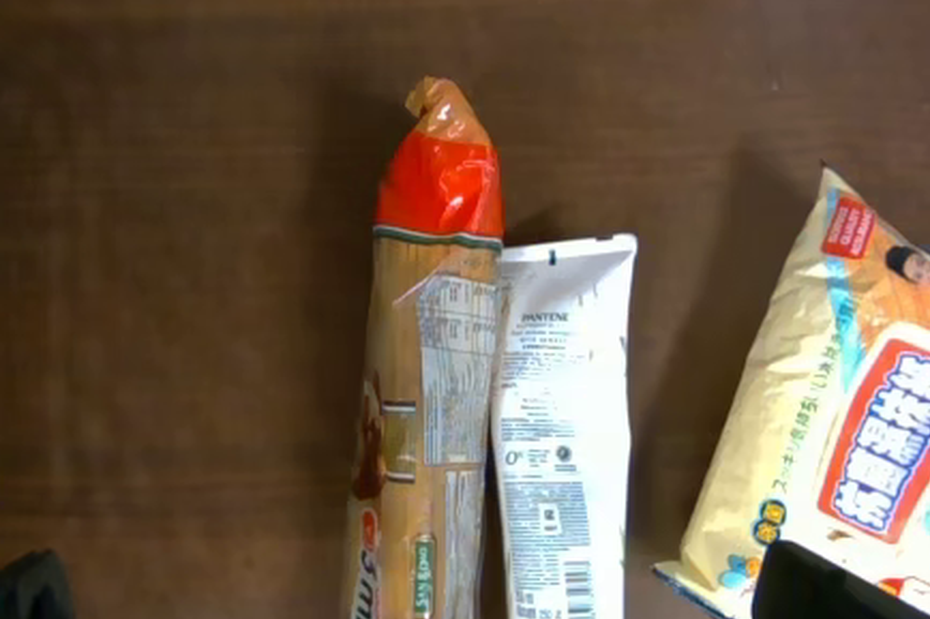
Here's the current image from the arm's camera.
If this shot were displayed unmirrored, unlike a selfie preview, is the tube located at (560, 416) on the left or right of the packet located at (894, 403)?
a) right
b) left
Answer: b) left
If the gripper pulled the tube sideways toward itself, which way would the tube slide, right or left, from the camera's view?
a) left
b) right
Answer: a) left
If this photo were printed and then turned round through a full circle, which side would the packet located at (894, 403) be on, left or right?
a) left
b) right
Answer: b) right
